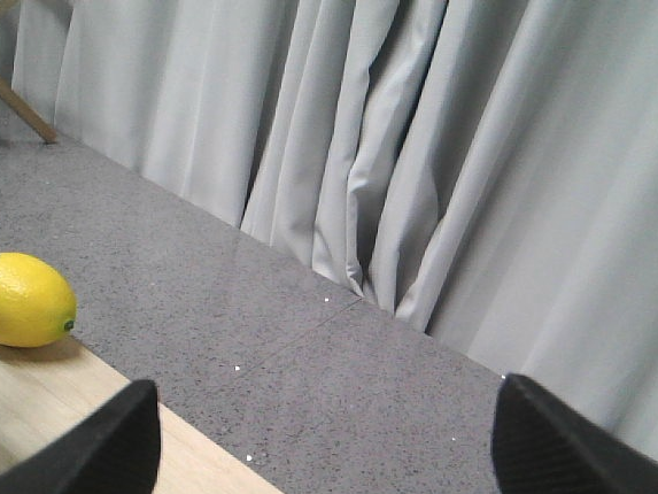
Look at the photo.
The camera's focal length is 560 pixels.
Q: Is the lemon positioned less than 53 cm from the arm's fingertips?
A. Yes B. No
A: A. Yes
